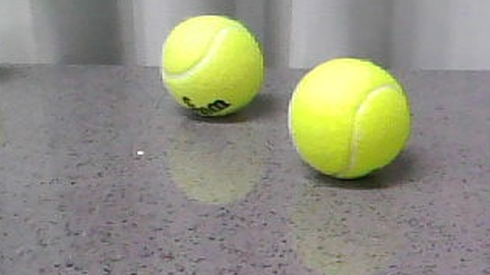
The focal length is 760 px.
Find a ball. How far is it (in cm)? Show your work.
Location: (350, 118)
Opposite edges: (289, 118), (410, 118)
Size in pixels = 410 − 289 = 121 px
True size ≈ 6.6 cm
Depth = focal length × true size / size in pixels = 760 × 6.6 / 121 = 41.5 cm
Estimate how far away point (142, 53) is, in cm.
66.2
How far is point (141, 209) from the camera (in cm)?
38.5
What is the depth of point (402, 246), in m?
0.36
